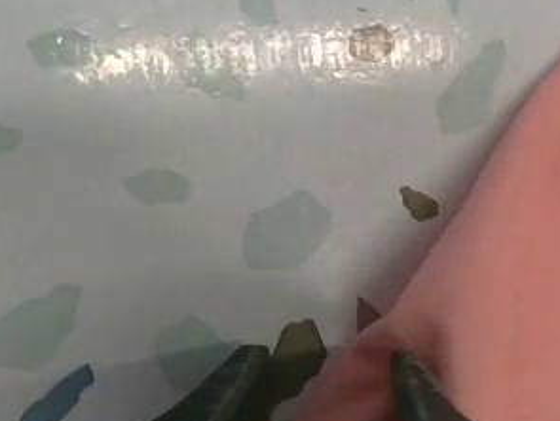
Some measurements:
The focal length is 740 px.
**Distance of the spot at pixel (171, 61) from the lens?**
About 0.143 m.

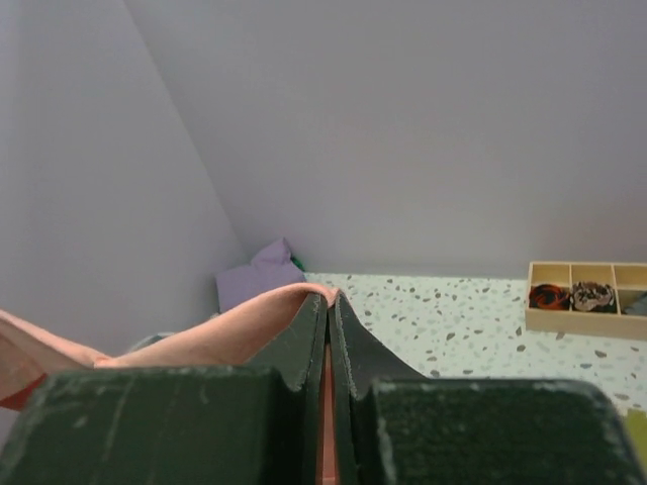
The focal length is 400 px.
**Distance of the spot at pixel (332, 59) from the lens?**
About 0.844 m.

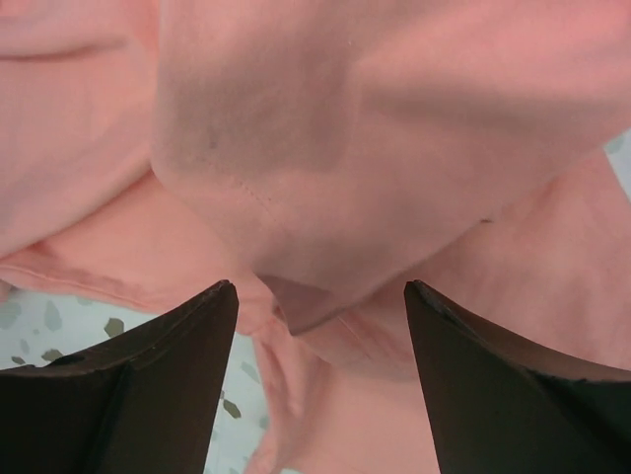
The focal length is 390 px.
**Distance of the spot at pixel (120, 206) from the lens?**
About 0.204 m.

